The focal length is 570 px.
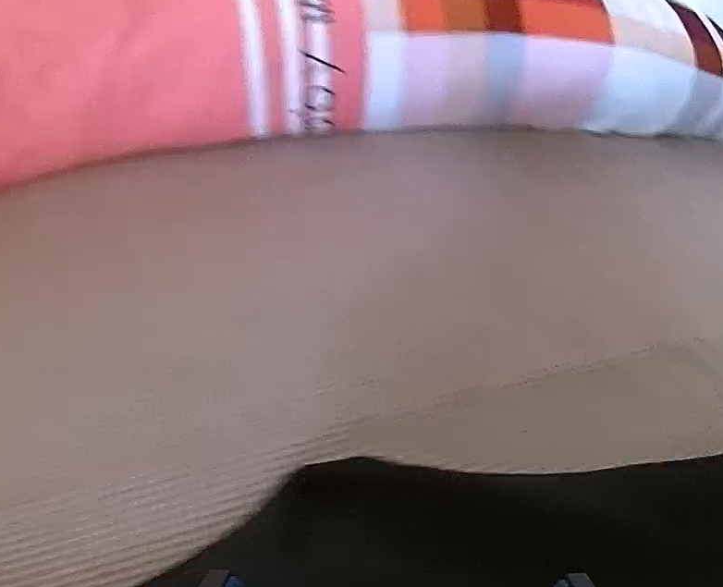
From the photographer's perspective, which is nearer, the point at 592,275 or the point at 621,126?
the point at 592,275

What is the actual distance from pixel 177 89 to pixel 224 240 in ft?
0.380

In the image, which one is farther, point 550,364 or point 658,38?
point 658,38

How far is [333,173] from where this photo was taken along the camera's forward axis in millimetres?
349

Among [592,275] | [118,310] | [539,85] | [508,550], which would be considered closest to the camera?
[508,550]

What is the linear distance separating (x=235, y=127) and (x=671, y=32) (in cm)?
35.8

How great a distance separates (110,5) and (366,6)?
6.18 inches

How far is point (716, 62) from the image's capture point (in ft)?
1.394

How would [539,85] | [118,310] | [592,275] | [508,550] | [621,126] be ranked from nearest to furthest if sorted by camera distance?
1. [508,550]
2. [118,310]
3. [592,275]
4. [539,85]
5. [621,126]

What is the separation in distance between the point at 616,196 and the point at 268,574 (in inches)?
13.31

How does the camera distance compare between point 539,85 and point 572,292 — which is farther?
point 539,85

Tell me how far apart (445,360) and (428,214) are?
0.111 m

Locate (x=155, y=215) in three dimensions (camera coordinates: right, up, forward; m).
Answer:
(-0.115, 0.048, 0.307)

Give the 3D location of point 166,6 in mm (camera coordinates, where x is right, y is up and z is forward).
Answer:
(-118, 183, 305)

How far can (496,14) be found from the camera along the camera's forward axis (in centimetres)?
34.9

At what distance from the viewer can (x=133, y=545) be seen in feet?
0.551

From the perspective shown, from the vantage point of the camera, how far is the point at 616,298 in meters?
0.285

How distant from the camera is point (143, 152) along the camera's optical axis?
0.358 metres

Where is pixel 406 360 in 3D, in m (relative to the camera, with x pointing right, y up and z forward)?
(0.019, -0.028, 0.238)

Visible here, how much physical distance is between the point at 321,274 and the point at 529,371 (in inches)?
4.25

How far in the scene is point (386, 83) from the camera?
1.170ft

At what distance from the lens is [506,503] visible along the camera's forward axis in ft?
0.554

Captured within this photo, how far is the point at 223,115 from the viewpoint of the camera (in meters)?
0.348
